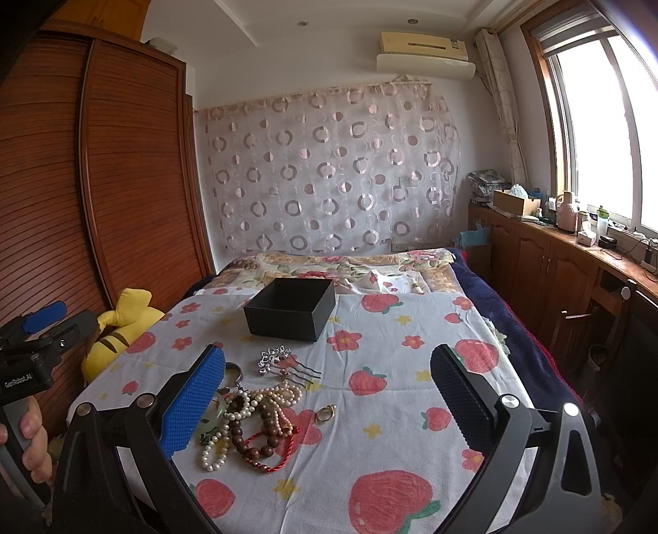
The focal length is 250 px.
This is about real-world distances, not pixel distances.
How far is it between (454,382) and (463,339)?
32.8 centimetres

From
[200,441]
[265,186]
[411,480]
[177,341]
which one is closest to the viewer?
[411,480]

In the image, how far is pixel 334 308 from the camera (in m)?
0.49

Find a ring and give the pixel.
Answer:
(325, 413)

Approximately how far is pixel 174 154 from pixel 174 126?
175 mm

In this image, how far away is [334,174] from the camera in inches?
79.73

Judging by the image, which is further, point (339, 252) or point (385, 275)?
point (339, 252)

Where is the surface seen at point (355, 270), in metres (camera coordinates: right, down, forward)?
(0.148, -0.037, 1.357)

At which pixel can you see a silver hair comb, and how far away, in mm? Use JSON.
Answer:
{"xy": [276, 360], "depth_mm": 356}

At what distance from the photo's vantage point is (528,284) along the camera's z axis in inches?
47.34

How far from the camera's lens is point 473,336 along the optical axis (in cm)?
35.7

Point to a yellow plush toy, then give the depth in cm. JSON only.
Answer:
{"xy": [119, 329], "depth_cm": 59.3}

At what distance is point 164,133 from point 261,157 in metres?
1.13

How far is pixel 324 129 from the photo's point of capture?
187.1 centimetres

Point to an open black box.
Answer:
(289, 308)

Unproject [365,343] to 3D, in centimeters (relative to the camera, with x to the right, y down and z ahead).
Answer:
(5.9, 10.3, 38.2)

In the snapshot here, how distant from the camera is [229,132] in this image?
191.4 cm

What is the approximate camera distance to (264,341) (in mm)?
409

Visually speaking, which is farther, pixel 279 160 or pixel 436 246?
pixel 436 246

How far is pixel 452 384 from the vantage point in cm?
8.2

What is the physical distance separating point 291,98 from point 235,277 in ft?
5.33
